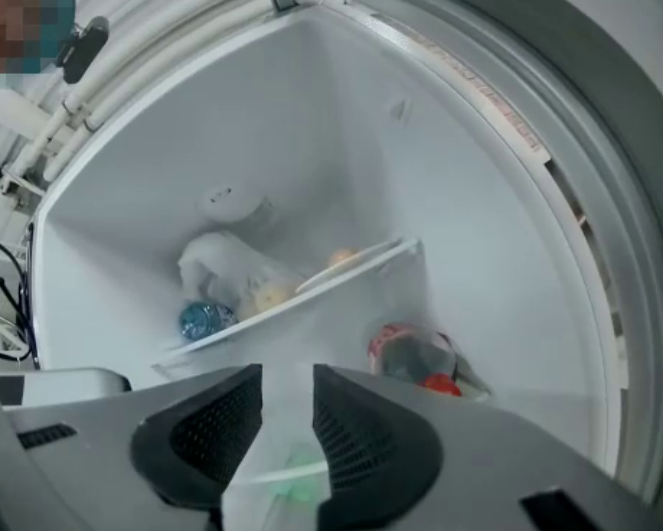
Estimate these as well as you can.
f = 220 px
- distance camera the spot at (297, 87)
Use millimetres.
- about 207 millimetres
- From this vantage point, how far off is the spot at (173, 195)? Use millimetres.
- about 248 millimetres
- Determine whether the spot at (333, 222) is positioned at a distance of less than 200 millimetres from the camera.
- no
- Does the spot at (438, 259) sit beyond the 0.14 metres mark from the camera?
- yes
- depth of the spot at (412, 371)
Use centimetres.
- about 22.0 centimetres
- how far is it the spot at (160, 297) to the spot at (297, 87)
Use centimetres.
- about 39.5 centimetres
